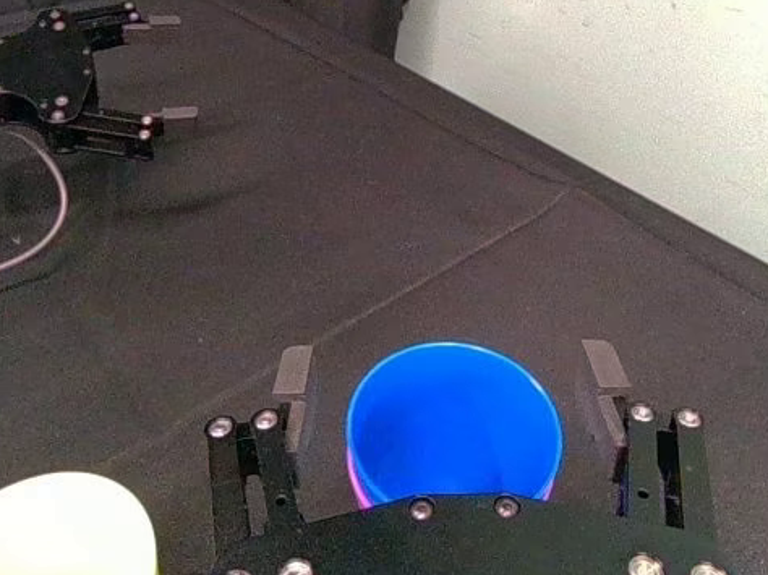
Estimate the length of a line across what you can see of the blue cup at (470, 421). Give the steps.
Real size ≈ 6.6 cm
Endpoints: (346, 428), (559, 417)
Size in the image = √((559 - 346)² + (428 - 417)²) = 213 px
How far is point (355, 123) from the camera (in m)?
0.524
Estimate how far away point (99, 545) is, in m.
0.180
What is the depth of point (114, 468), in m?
0.272
